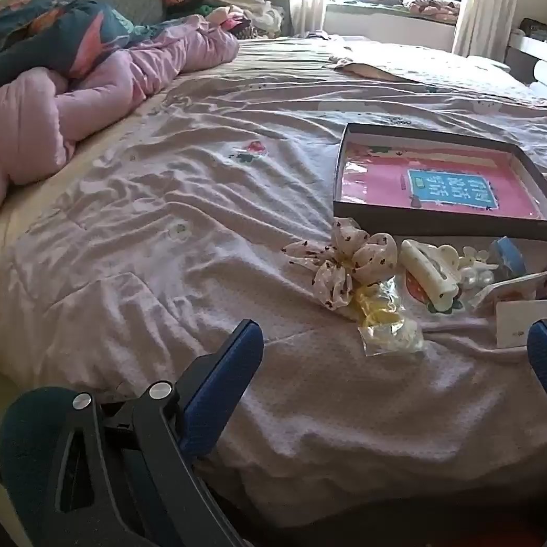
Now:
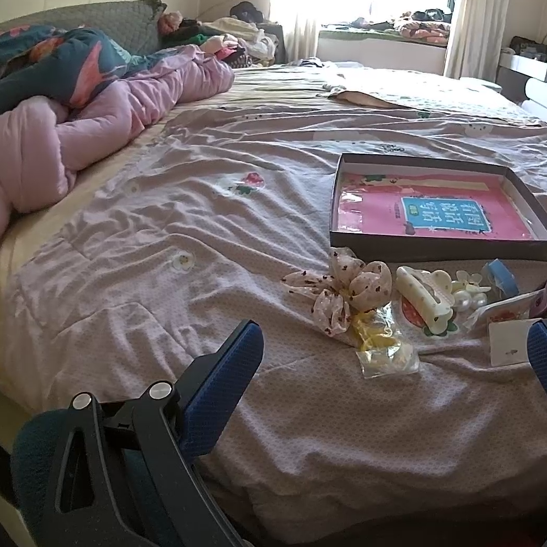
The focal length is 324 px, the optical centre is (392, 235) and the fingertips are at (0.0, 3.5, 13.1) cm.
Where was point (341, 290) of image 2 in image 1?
[344, 262]
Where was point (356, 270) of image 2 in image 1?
[360, 241]
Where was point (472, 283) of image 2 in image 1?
[479, 260]
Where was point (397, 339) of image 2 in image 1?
[401, 315]
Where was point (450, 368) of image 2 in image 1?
[454, 347]
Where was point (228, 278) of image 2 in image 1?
[226, 247]
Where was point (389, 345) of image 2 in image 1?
[393, 322]
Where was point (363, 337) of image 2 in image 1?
[365, 312]
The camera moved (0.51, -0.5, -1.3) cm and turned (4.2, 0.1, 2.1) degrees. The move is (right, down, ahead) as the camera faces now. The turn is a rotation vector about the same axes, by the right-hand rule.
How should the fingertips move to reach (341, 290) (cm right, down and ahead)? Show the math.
Match in image 1: (344, 262)
Lens distortion: small
Without the rotation = (344, 262) rotated by (-4.2, -0.1, -2.1) degrees = (344, 288)
Disparity in x = 344 - 341 = 3 px, too small to triangulate
Depth by eye ~ 29.4 cm
Right of the camera = (x - centre x) * depth / focal length = (341 - 392) * 29.4 / 324 = -4.6 cm
Down from the camera = (y - centre y) * depth / focal length = (290 - 235) * 29.4 / 324 = 5.0 cm
From the fingertips = (right, down, depth) - fingertips = (-4.6, 5.0, 29.4) - (0.0, 3.5, 13.1) = (-4.6, 1.5, 16.3) cm
Between the fingers? no
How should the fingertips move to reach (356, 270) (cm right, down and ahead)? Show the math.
Match in image 1: (360, 241)
Lens distortion: small
Without the rotation = (360, 241) rotated by (-4.2, -0.1, -2.1) degrees = (360, 266)
Disparity in x = 360 - 356 = 4 px, too small to triangulate
Depth by eye ~ 30.1 cm
Right of the camera = (x - centre x) * depth / focal length = (356 - 392) * 30.1 / 324 = -3.3 cm
Down from the camera = (y - centre y) * depth / focal length = (270 - 235) * 30.1 / 324 = 3.3 cm
From the fingertips = (right, down, depth) - fingertips = (-3.3, 3.3, 30.1) - (0.0, 3.5, 13.1) = (-3.3, -0.2, 17.0) cm
Between the fingers? no
